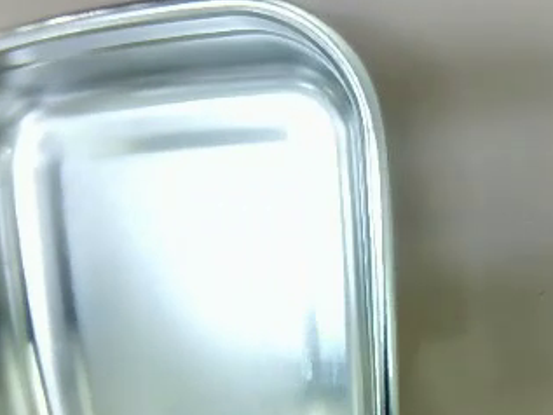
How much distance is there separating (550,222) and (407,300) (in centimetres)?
4.5

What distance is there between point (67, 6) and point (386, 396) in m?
0.147

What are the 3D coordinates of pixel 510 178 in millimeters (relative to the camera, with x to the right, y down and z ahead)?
(62, -9, 160)

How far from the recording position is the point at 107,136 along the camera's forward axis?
0.553ft

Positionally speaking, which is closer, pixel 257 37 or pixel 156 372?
pixel 257 37

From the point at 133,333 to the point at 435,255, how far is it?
0.087m

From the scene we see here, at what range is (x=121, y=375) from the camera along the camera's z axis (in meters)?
0.178

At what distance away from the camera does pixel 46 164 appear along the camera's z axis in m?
0.173

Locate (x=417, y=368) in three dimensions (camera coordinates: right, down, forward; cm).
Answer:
(4.0, 4.5, 17.0)

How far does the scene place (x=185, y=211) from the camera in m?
0.167

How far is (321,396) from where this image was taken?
165 mm

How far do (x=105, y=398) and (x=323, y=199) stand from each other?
89 mm

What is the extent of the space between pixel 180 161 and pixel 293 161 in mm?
30

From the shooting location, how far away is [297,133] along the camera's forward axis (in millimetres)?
157

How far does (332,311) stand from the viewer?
0.528 ft

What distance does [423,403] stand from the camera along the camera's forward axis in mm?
171

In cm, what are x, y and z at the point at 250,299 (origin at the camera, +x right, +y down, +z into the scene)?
(-0.7, 2.4, 16.6)

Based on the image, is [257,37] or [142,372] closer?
[257,37]

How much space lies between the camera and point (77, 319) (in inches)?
7.01

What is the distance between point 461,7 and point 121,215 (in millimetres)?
107
